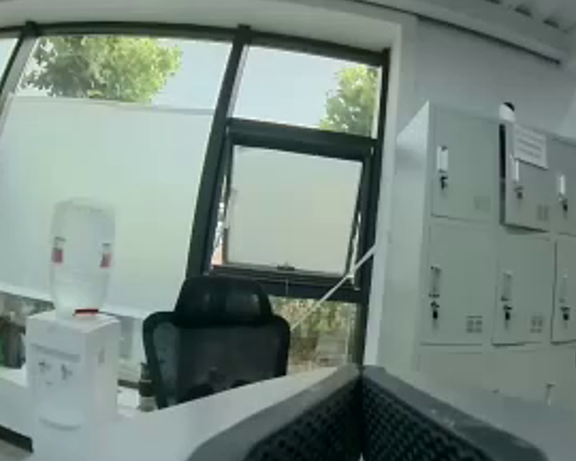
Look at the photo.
- Let me know the depth of the spot at (387, 5). Measure in feet. Return JSON.
- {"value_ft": 5.1}
- Let me know the depth of the spot at (453, 267). Measure in feet. Return JSON.
- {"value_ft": 3.3}
- Let me know the depth of the spot at (129, 156). Measure in feet. Return JSON.
- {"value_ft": 6.0}
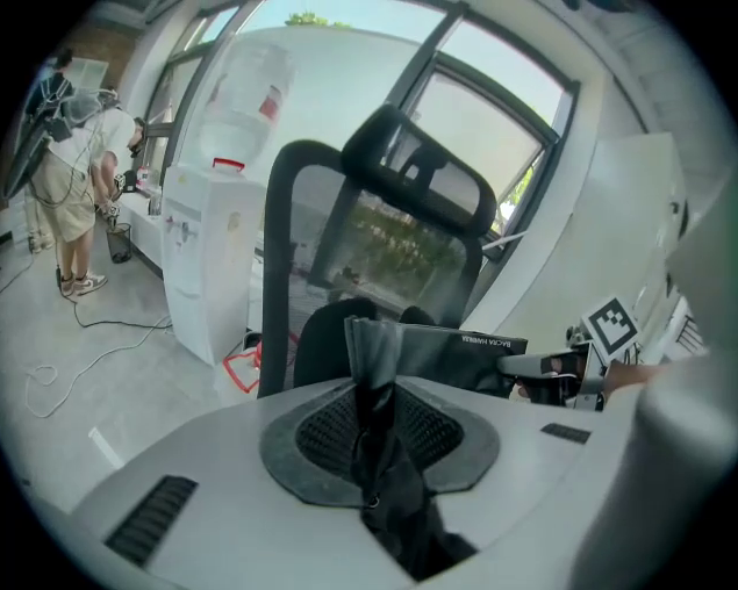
- Let me know the depth of the spot at (445, 199). Measure in feet. Return JSON.
- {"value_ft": 1.1}
- Let me know the depth of the spot at (410, 278). Measure in feet. Return JSON.
- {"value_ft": 1.2}
- Let me know the depth of the spot at (380, 196). Measure in feet. Return JSON.
- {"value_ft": 1.0}
